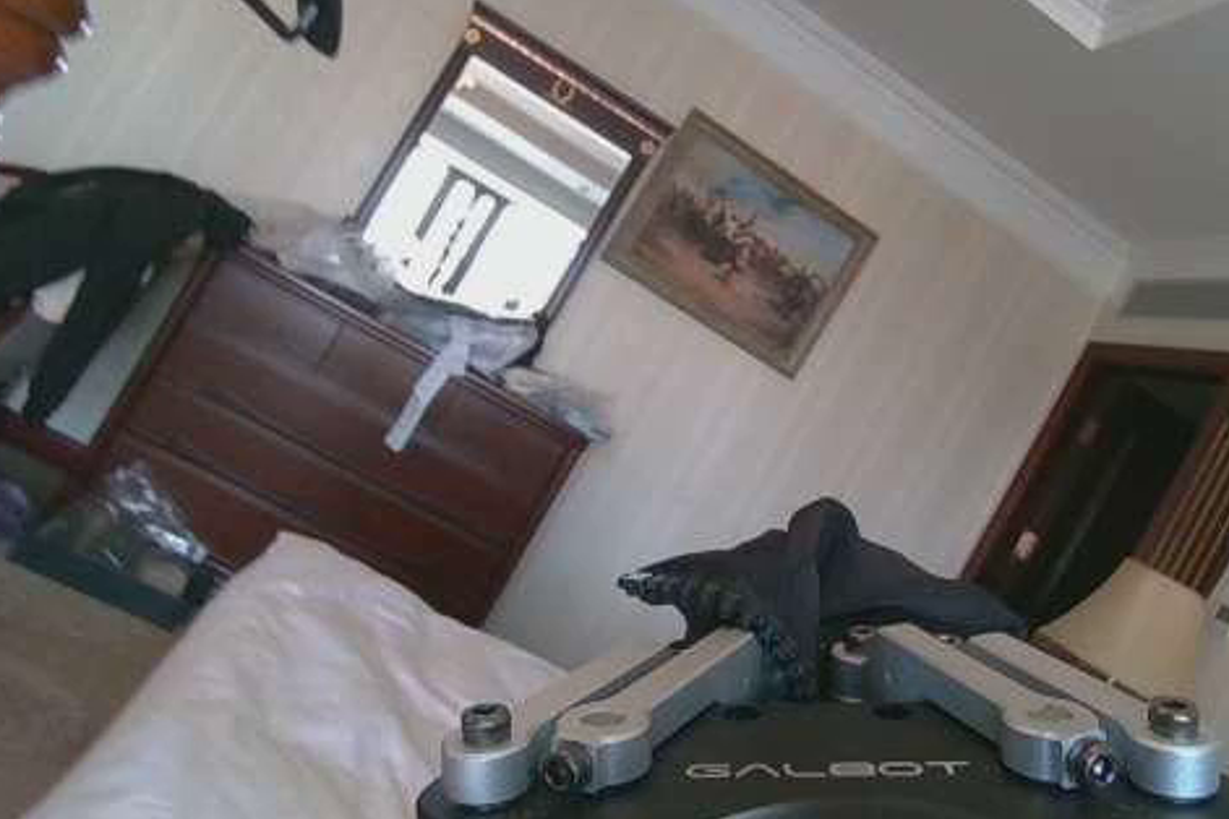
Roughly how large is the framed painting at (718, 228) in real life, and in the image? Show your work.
Physical span: about 80.3 cm
Edges: (646, 182), (835, 302)
Span in the image = sqrt((835 - 646)^2 + (302 - 182)^2) = 224 px
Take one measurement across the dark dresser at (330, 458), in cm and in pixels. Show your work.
Physical span: about 113.2 cm
Edges: (147, 358), (515, 561)
Span in the image = sqrt((515 - 147)^2 + (561 - 358)^2) = 420 px
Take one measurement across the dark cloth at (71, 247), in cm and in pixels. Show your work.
Physical span: about 39.4 cm
Edges: (18, 188), (129, 310)
Span in the image = sqrt((129 - 18)^2 + (310 - 188)^2) = 165 px
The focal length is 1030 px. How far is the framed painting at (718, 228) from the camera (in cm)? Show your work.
Distance from the camera = focal length * physical span / span in the image = 1030 * 80.3 / 224 = 369.2 cm
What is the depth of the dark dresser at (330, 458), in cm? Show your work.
Distance from the camera = focal length * physical span / span in the image = 1030 * 113.2 / 420 = 277.6 cm
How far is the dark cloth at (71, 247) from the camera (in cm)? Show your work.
Distance from the camera = focal length * physical span / span in the image = 1030 * 39.4 / 165 = 246.0 cm
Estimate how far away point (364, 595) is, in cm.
143.0
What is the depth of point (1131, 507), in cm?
369.1
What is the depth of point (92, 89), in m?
3.05
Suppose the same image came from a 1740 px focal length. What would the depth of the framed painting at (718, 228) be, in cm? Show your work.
Distance from the camera = focal length * physical span / span in the image = 1740 * 80.3 / 224 = 623.8 cm
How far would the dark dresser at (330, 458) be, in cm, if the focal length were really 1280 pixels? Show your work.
Distance from the camera = focal length * physical span / span in the image = 1280 * 113.2 / 420 = 345.0 cm
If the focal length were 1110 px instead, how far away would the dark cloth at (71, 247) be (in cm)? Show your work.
Distance from the camera = focal length * physical span / span in the image = 1110 * 39.4 / 165 = 265.1 cm
